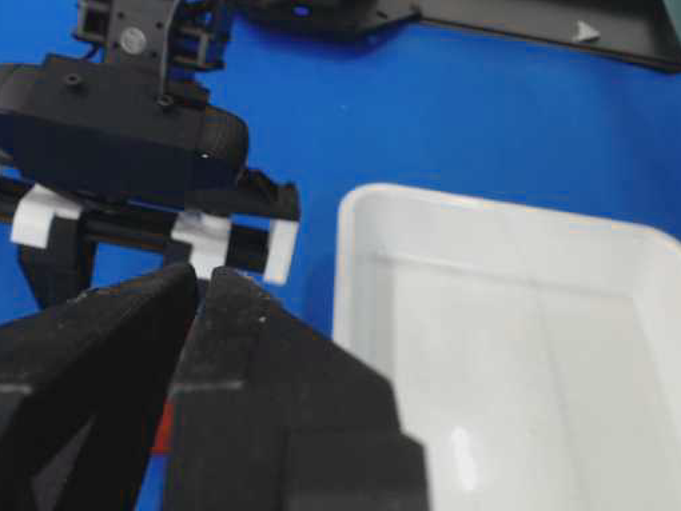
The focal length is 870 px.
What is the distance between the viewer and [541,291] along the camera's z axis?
518 millimetres

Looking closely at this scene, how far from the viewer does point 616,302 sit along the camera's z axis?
0.524 m

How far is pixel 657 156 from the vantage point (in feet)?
2.160

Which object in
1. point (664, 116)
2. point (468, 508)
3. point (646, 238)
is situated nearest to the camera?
point (468, 508)

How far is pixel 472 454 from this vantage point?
420mm

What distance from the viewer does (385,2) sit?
0.719 metres

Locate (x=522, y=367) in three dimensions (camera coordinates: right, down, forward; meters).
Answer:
(0.099, 0.061, 0.469)

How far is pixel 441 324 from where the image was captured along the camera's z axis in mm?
481

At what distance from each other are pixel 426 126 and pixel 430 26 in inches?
6.23

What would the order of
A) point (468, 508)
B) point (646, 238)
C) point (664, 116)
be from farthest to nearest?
1. point (664, 116)
2. point (646, 238)
3. point (468, 508)

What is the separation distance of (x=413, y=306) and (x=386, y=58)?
0.276m

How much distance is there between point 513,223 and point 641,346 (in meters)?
0.102

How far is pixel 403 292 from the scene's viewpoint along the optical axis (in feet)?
1.625

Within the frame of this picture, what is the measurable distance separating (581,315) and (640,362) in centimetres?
4.2

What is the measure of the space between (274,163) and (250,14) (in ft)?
0.555

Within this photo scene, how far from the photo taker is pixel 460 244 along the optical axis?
1.691ft

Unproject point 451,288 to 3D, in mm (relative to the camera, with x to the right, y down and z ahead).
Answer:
(65, 19, 506)

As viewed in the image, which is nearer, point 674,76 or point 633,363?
point 633,363

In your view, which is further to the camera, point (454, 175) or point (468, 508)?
point (454, 175)

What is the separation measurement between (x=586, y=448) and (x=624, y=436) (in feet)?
0.082

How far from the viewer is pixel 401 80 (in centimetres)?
67.2

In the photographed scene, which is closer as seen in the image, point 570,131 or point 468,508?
point 468,508

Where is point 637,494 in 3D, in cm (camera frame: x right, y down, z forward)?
(14.4, 11.6, 42.0)
